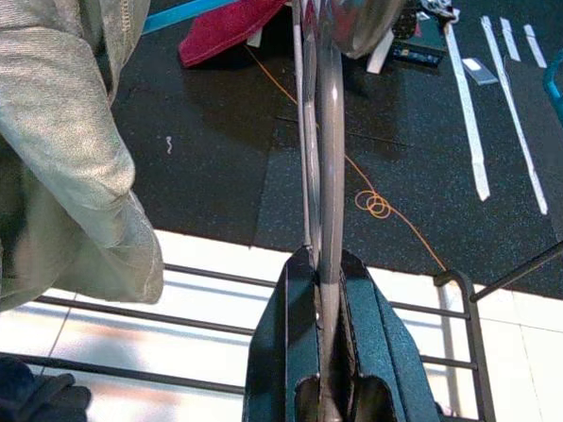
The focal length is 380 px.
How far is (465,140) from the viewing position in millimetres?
1301

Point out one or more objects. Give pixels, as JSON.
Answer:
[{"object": "silver metal hanger", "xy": [326, 154]}]

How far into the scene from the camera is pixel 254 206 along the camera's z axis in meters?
1.033

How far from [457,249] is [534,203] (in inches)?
14.43

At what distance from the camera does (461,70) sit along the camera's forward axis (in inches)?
59.61

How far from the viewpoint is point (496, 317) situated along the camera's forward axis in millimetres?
983

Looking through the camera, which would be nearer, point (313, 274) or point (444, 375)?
point (313, 274)

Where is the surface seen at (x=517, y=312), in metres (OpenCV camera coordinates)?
(0.622, 0.270, 1.000)

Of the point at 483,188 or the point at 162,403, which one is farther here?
the point at 483,188

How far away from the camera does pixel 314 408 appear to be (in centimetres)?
6.7

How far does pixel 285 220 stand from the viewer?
3.357 feet

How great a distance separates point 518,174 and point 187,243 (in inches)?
42.72

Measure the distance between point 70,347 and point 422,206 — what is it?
0.962 meters

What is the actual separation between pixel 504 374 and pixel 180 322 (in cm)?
77.1

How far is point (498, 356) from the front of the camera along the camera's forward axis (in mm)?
932

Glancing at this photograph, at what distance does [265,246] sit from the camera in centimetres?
97.6

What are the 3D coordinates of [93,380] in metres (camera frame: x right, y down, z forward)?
(-0.383, 0.347, 0.784)

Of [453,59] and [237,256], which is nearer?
[237,256]
